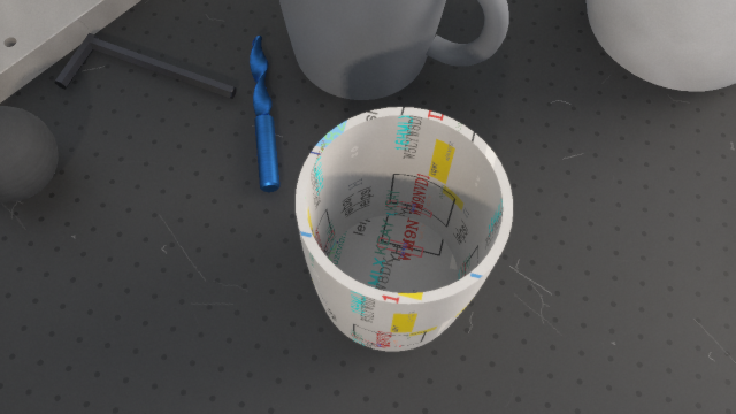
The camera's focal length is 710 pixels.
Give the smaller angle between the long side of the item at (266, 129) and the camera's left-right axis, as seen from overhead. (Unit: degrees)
82°.
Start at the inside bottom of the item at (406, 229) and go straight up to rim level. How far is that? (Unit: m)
0.073 meters.
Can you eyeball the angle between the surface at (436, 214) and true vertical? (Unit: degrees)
5°.
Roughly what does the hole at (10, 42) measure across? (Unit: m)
0.006 meters.
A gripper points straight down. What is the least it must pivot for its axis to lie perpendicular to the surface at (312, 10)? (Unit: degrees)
87°.
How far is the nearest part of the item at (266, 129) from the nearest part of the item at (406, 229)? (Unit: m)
0.032 meters.
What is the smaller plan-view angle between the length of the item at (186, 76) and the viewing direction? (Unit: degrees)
71°.
